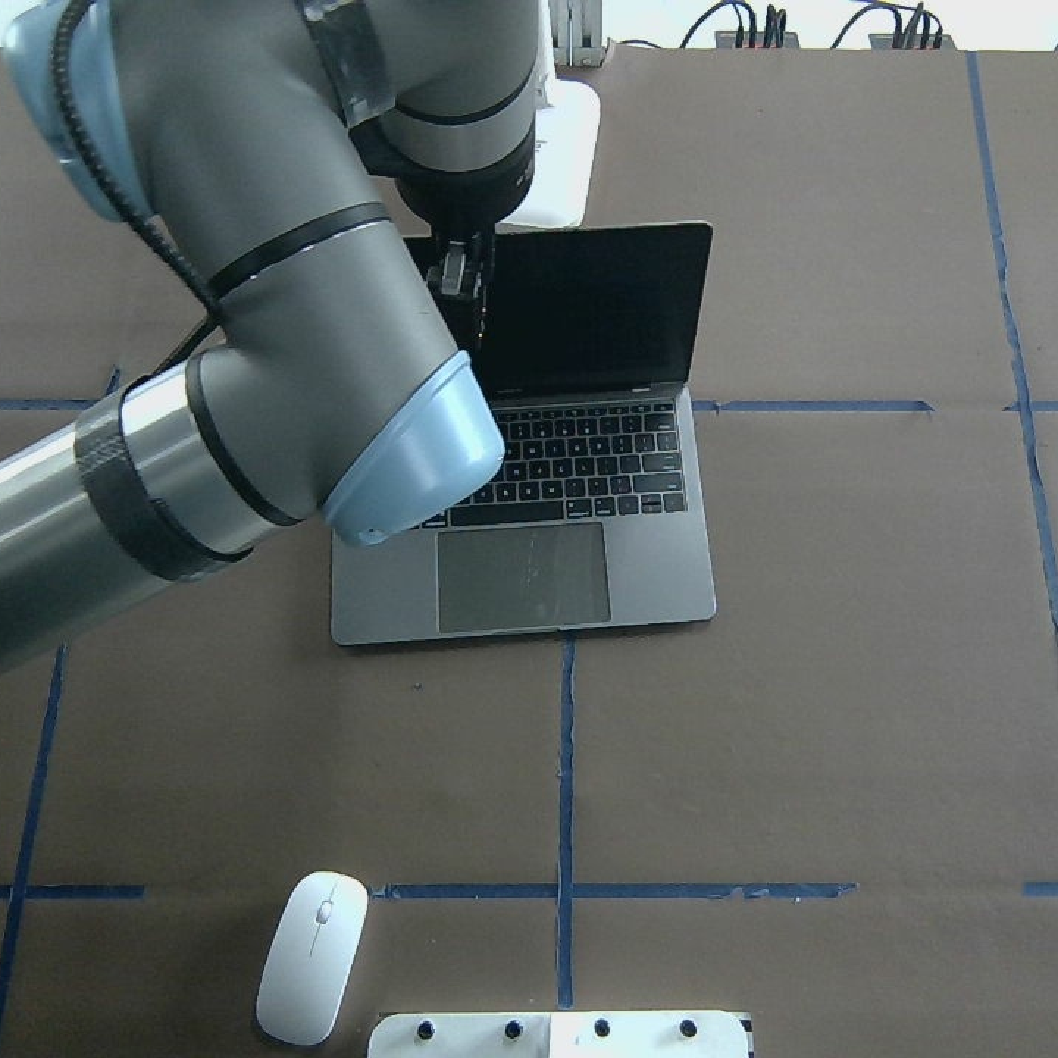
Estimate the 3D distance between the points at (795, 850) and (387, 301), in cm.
55.9
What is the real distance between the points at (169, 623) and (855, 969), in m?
0.587
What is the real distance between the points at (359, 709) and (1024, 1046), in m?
0.540
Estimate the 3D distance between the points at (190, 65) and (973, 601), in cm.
70.1
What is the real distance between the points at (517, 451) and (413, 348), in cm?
49.4
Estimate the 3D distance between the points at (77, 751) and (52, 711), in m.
0.037
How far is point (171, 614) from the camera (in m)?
0.827
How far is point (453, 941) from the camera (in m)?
0.740
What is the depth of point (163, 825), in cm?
76.7
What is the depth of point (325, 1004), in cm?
70.9
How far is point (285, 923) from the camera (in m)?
0.724
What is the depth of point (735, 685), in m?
0.815
